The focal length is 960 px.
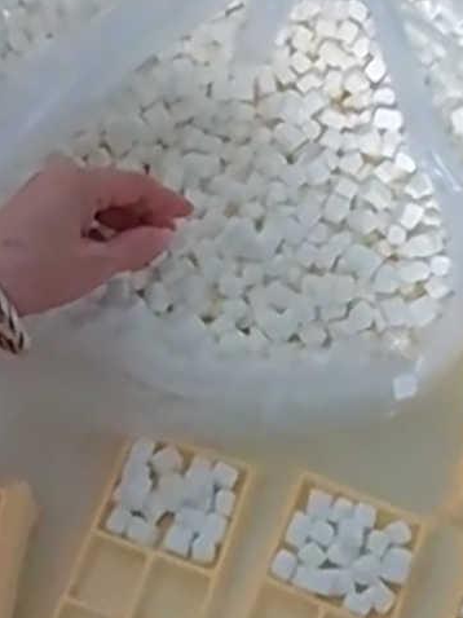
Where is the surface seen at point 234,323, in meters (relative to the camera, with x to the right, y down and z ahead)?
(0.002, 0.008, 0.531)

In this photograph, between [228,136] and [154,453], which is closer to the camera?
[154,453]

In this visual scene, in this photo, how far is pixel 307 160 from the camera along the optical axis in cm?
55.0

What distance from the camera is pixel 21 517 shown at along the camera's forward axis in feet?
1.557

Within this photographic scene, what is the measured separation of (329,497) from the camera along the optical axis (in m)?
0.503

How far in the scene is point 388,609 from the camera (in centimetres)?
47.9

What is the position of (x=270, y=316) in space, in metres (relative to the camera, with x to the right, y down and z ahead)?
(0.022, 0.004, 0.529)

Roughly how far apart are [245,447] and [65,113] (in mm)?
202

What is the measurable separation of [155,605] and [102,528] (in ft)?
0.149

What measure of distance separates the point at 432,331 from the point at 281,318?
8.0 centimetres

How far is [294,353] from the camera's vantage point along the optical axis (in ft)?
1.690

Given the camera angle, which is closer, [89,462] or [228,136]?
[89,462]

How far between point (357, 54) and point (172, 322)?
0.636 feet

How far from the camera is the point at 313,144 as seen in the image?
0.556m

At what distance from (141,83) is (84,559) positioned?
10.21 inches

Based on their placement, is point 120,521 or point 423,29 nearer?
point 120,521

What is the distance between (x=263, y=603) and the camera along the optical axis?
0.481 meters

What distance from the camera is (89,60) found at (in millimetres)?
526

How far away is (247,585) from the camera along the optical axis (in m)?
0.482

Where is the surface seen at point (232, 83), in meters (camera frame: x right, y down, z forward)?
(0.000, -0.135, 0.568)

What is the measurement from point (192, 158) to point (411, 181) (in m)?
0.131
